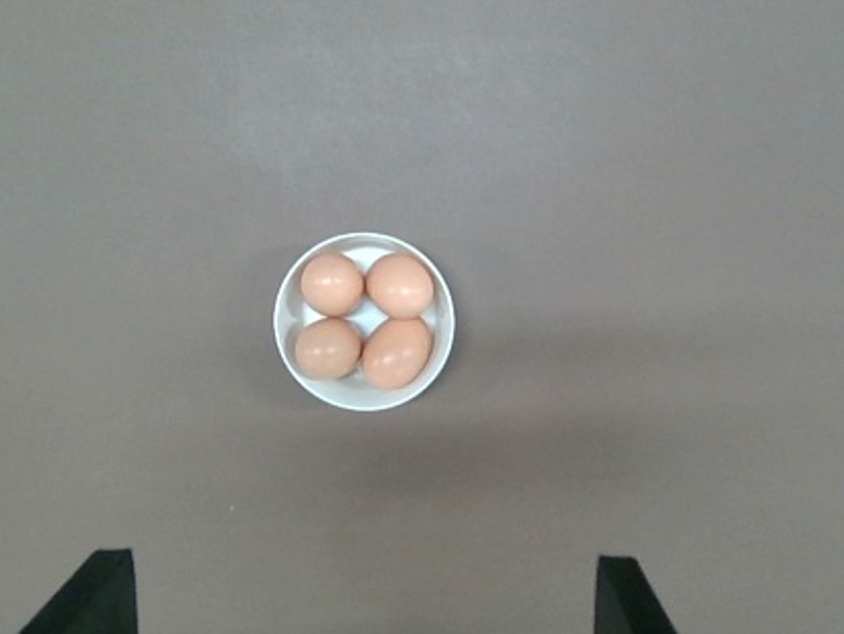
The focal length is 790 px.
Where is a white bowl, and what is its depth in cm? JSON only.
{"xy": [349, 393], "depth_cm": 53.7}
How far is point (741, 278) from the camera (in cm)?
55.7
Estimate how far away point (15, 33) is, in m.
0.541
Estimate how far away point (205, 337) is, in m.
0.567
